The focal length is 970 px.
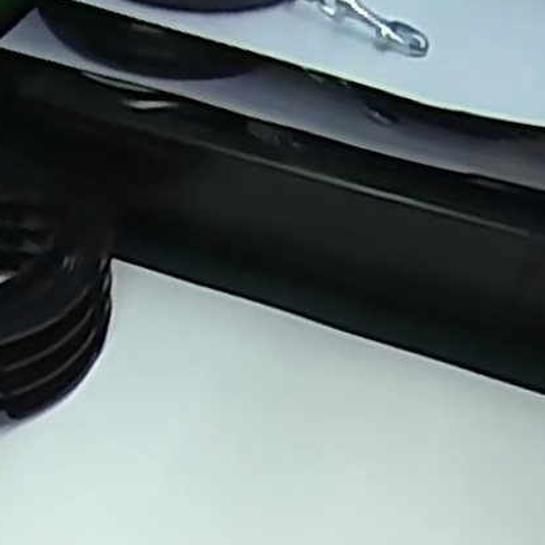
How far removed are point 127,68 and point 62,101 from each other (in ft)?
0.14

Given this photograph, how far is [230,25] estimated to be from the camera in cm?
45.4

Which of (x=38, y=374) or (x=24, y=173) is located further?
(x=24, y=173)

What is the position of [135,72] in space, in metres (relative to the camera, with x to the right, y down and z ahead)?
(-0.066, -0.097, 0.464)

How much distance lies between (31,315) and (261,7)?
0.19 metres

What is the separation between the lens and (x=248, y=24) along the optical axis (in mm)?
457

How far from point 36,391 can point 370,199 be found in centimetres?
16.4

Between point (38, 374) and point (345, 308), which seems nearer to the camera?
point (38, 374)

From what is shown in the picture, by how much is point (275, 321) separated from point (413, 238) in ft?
0.25

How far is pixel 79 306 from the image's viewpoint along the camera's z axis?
380 mm

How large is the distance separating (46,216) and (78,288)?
56mm

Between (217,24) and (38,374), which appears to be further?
(217,24)

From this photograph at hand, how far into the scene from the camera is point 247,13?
0.45 m

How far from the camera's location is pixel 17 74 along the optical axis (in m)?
0.44

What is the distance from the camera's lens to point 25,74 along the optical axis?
17.46 inches

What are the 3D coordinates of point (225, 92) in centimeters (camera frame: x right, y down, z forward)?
(-2.3, -8.6, 46.0)

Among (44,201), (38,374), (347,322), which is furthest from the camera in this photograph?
(347,322)

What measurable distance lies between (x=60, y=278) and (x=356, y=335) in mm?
144

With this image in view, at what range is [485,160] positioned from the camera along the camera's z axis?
460 millimetres

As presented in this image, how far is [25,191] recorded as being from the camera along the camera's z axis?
41.9 centimetres

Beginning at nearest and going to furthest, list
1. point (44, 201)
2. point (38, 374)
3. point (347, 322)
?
point (38, 374), point (44, 201), point (347, 322)

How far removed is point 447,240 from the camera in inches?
17.18

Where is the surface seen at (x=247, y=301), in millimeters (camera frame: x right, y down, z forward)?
(-12, 14, 466)
